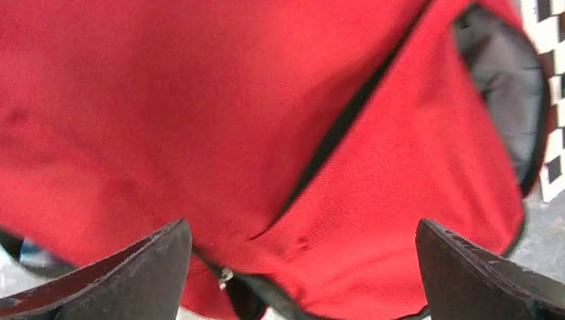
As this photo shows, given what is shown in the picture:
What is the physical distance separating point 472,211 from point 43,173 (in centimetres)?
30.5

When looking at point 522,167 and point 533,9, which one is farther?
point 533,9

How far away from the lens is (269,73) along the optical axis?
0.212 meters

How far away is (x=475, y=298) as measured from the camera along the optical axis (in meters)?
0.092

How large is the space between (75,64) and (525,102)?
0.354 m

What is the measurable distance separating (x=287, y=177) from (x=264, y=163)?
0.051ft

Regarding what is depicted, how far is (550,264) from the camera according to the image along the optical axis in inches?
22.12

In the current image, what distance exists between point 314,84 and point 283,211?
2.91 inches

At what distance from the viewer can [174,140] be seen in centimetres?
20.4

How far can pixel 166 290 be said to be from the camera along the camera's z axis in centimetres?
12.1

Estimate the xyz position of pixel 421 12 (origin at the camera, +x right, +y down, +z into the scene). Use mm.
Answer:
(84, -88, 231)

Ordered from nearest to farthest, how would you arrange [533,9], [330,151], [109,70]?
[109,70]
[330,151]
[533,9]

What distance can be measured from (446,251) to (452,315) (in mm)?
19

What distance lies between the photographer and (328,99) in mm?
224

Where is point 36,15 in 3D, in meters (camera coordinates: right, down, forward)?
(-0.105, -0.061, 0.175)

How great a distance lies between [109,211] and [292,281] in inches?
4.71

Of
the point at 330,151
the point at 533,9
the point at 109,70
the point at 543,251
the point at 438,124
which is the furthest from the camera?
the point at 543,251

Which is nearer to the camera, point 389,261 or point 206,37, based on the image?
point 206,37

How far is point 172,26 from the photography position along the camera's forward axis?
19.3 centimetres

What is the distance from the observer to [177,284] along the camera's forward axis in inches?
5.18

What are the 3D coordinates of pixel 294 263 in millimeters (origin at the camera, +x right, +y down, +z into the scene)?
(8, 64, 237)

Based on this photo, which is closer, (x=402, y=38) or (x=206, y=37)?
(x=206, y=37)

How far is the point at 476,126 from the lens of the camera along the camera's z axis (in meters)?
0.304
